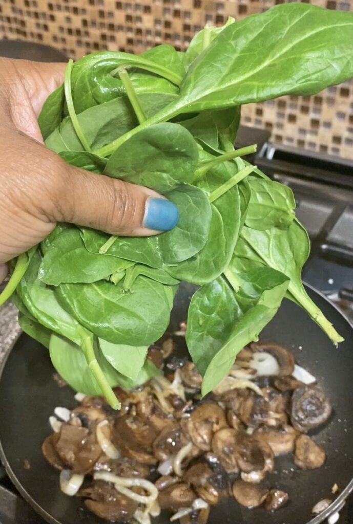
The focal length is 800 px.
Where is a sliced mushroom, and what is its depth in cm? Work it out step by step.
Pixel: (78, 449)
Endpoints: (62, 424), (90, 470)
Span in pixels = √((90 - 62)² + (470 - 424)²) = 54 px
Physical span ≈ 3.7 cm
Distance = focal length · physical span / span in pixels = 800 · 3.7 / 54 = 54.8 cm
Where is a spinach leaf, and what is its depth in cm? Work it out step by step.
Pixel: (105, 122)
Endpoints: (47, 146), (176, 95)
Span in pixels = √((176 - 47)² + (146 - 95)²) = 139 px
Physical span ≈ 6.8 cm
Distance = focal length · physical span / span in pixels = 800 · 6.8 / 139 = 39.1 cm
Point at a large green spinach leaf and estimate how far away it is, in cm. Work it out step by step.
Pixel: (157, 158)
Endpoints: (105, 168), (198, 151)
Span in pixels = √((198 - 105)² + (168 - 151)²) = 95 px
Physical span ≈ 4.4 cm
Distance = focal length · physical span / span in pixels = 800 · 4.4 / 95 = 37.1 cm
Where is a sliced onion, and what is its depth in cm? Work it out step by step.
Pixel: (130, 483)
Endpoints: (94, 473), (157, 497)
Span in pixels = √((157 - 94)² + (497 - 473)²) = 67 px
Physical span ≈ 4.5 cm
Distance = focal length · physical span / span in pixels = 800 · 4.5 / 67 = 53.7 cm
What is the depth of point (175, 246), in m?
0.40
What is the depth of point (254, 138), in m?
0.66
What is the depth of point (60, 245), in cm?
40.7
